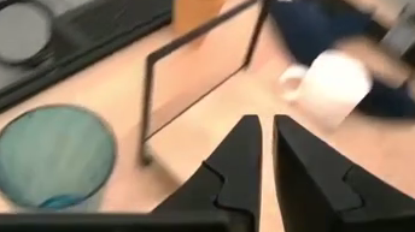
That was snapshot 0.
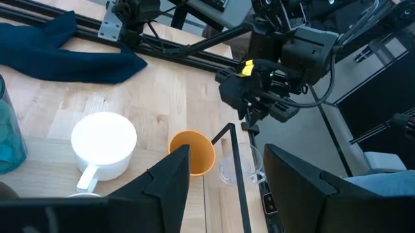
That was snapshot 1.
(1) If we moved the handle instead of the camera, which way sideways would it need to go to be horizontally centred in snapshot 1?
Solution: right
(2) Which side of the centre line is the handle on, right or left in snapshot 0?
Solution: right
